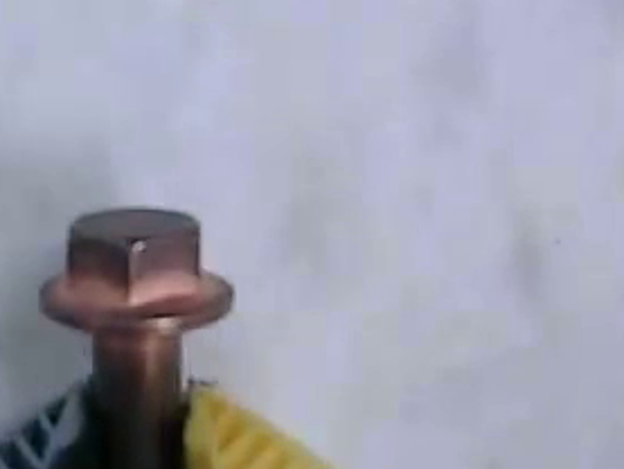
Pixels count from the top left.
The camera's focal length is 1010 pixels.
### Tell me how far into the scene the spot at (602, 287) sits, measured from the camera. Round it.
5 inches

### Depth to the held bolt at (134, 289), please. Round it.
4 inches

### distance from camera to the spot at (140, 82)? Round it.
5 inches

### Estimate the camera's range to the spot at (203, 224). Round it.
5 inches

### Between the held bolt at (134, 289) and the spot at (602, 287), how far is it? Round it.
2 inches

### From the camera, how far is the spot at (584, 195)? Round it.
5 inches

